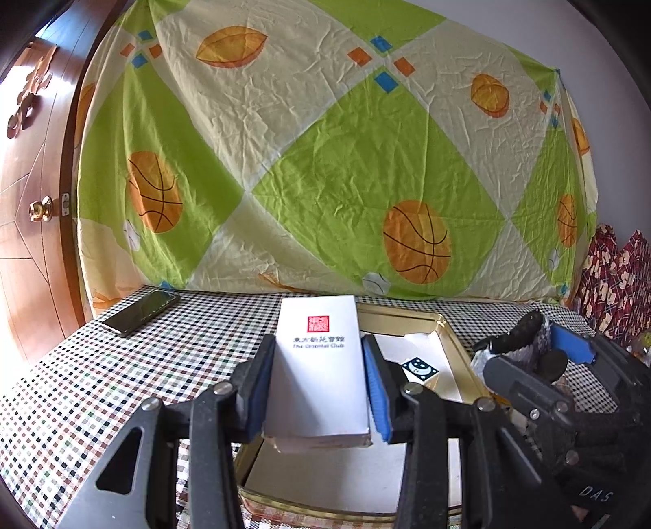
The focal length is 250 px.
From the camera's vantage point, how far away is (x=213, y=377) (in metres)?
0.25

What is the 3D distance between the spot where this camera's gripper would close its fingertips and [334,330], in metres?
0.02

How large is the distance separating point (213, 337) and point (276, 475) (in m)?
0.23

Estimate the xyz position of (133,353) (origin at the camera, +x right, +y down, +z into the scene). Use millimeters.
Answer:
(-244, 99, 250)

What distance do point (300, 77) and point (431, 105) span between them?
0.821 ft

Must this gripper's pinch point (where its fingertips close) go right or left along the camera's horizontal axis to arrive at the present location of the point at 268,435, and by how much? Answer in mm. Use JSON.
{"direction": "left", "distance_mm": 18}

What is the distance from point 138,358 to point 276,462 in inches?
8.79

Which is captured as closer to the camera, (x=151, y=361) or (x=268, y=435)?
(x=268, y=435)

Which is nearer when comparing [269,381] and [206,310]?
[269,381]

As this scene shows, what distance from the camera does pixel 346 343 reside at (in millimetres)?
109

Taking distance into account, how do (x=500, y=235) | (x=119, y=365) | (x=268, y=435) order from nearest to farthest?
(x=268, y=435) < (x=119, y=365) < (x=500, y=235)

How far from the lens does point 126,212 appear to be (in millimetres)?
382

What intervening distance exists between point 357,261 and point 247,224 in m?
0.21

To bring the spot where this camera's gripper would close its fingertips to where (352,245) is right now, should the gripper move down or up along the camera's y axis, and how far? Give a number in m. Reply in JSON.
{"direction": "up", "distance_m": 0.092}

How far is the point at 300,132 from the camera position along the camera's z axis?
364 mm

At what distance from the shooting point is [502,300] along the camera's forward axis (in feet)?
1.63

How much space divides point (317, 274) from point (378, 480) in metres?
0.38

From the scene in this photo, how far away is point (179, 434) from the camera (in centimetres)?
6.2

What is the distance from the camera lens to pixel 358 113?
358 millimetres

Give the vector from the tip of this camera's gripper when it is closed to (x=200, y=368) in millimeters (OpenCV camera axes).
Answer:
(-138, 72, 126)

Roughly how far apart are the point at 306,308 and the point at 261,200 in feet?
1.11

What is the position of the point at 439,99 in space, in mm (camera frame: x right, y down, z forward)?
(238, -350, 351)

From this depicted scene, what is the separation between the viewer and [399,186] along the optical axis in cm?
40.3

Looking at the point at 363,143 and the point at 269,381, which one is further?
the point at 363,143

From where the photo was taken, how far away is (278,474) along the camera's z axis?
0.14 m

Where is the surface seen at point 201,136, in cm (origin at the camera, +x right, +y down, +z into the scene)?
(-21.2, -25.7, 36.3)

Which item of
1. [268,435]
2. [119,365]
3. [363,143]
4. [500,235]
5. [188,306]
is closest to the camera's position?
[268,435]
